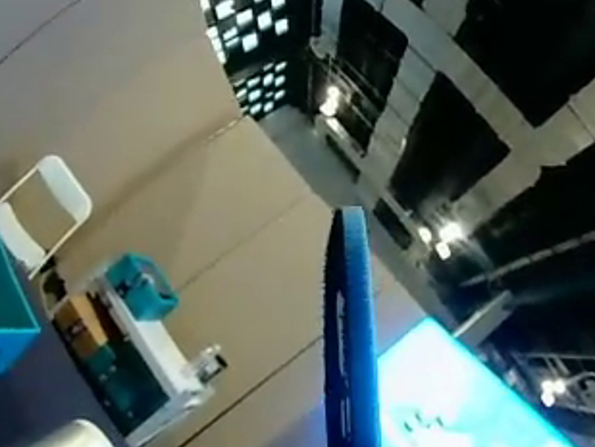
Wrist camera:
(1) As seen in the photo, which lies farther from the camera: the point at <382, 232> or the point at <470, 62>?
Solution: point at <382, 232>
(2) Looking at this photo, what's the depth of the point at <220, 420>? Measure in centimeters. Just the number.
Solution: 200
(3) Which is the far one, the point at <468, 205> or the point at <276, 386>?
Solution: point at <468, 205>
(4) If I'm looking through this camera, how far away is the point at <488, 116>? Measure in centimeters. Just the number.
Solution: 479
